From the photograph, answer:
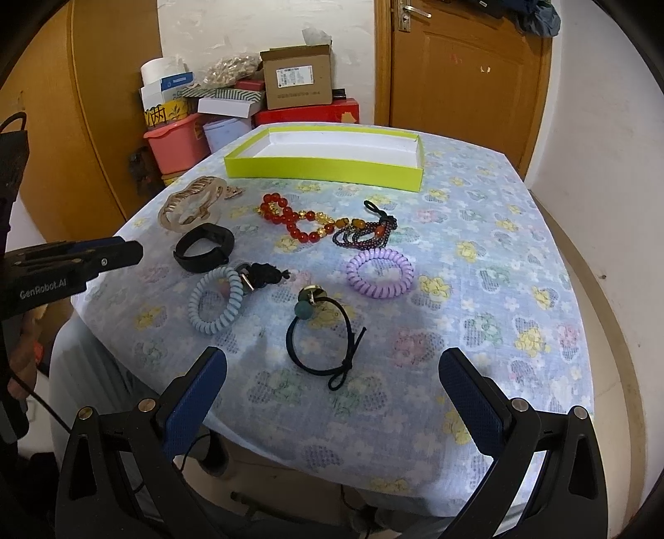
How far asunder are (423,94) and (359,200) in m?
0.95

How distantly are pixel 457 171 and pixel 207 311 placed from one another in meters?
0.39

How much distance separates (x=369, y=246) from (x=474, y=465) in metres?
0.19

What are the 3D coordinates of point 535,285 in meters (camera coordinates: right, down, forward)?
(0.197, 0.007, 0.188)

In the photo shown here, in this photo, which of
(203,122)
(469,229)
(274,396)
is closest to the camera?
(274,396)

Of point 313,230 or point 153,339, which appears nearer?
point 153,339

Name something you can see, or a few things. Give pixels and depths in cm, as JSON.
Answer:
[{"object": "empty yellow-green tray", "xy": [324, 168], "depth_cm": 29.5}]

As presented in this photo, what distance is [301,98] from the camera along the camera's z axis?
770mm

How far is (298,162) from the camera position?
0.30 metres

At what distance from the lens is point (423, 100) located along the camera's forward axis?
84.6cm

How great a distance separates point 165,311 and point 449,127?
4.087 feet

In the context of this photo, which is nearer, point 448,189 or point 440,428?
point 440,428

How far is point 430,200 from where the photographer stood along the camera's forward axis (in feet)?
0.92

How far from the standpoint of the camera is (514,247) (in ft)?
0.73

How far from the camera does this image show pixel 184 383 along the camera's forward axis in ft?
0.24

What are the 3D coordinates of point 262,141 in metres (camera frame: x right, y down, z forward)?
(-0.124, -0.249, 0.404)

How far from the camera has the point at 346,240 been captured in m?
0.23

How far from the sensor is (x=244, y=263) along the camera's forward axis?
0.20m
